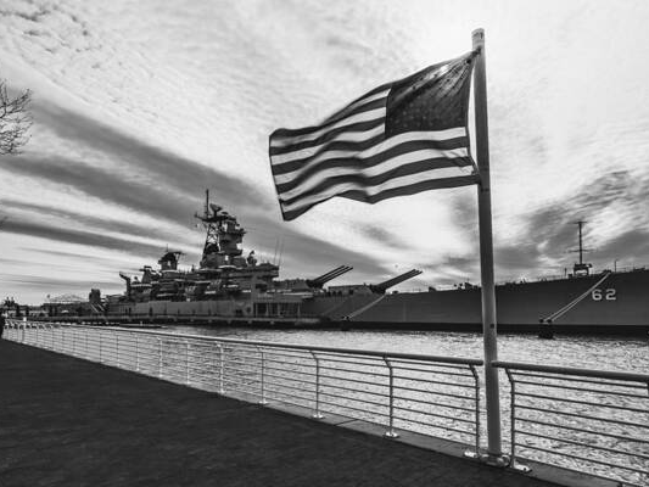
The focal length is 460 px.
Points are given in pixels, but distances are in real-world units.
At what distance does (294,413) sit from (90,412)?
3061mm

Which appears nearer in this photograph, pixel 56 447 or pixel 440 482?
pixel 440 482

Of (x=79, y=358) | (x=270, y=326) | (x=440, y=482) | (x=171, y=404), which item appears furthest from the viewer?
(x=270, y=326)

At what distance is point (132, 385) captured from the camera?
31.9ft

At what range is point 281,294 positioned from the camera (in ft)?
236

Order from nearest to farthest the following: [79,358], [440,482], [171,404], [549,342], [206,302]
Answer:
[440,482] → [171,404] → [79,358] → [549,342] → [206,302]

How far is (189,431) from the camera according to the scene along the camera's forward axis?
5.87m

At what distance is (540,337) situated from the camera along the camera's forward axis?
1709 inches

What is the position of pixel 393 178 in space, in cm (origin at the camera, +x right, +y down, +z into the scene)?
(76, -72, 501)

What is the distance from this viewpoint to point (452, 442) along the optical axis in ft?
17.1

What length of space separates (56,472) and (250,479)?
1852 millimetres

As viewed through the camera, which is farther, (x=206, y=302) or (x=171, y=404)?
(x=206, y=302)

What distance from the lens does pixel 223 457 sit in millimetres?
4825

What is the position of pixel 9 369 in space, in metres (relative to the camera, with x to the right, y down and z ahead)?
(-8.47, 3.38, 12.61)

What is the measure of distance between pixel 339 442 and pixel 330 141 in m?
3.59

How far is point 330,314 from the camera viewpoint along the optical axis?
215 feet

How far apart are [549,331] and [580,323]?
3847 mm

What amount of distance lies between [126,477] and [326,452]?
1976 mm

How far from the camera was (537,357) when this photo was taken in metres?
29.5

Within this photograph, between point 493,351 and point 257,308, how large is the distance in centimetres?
6922

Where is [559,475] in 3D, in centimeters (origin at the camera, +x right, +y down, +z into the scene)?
(218, 215, 419)

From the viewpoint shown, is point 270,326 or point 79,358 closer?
point 79,358

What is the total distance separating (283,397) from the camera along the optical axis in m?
16.4
